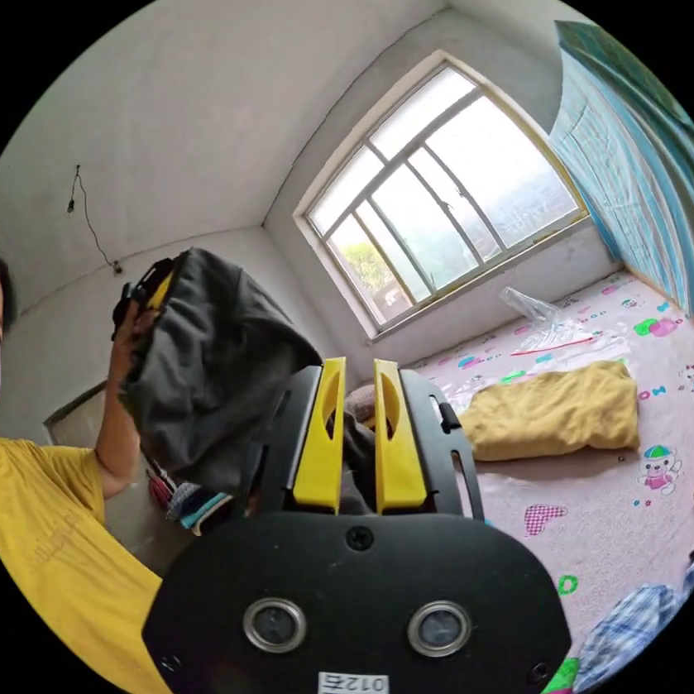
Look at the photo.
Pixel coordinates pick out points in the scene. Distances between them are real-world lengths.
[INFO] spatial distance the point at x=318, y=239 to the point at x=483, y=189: 2.32 m.
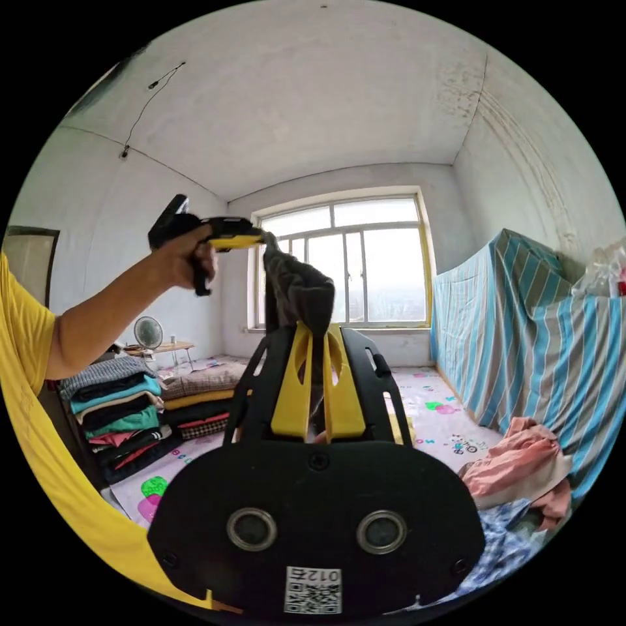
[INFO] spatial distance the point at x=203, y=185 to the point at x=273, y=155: 1.51 m.
